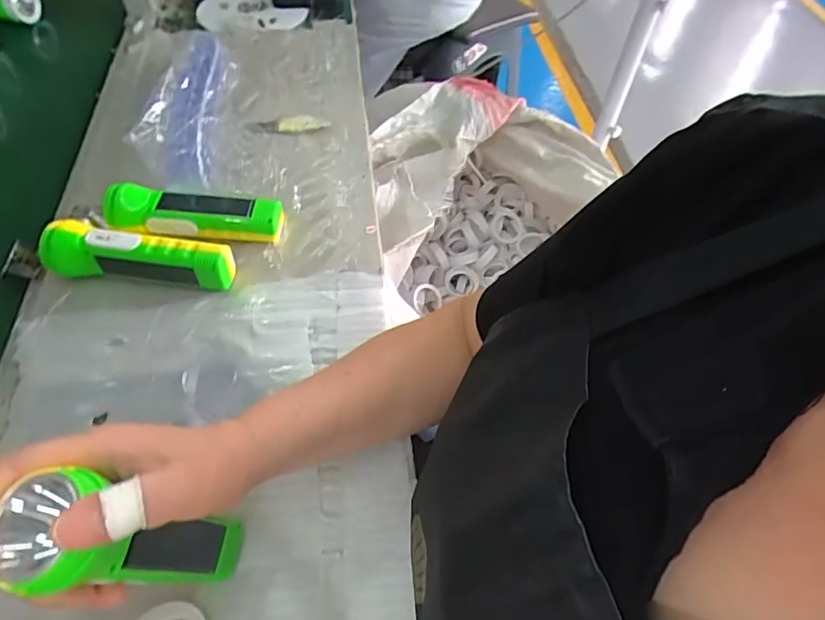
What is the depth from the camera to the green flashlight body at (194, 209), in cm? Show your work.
Edges: (101, 203), (283, 224)
True size across the line of sight: about 18.1 cm
Size in pixels = sqrt((283 - 101)^2 + (224 - 203)^2) = 183 px
Focal length: about 520 px
Depth = focal length * true size / size in pixels = 520 * 18.1 / 183 = 51.4 cm
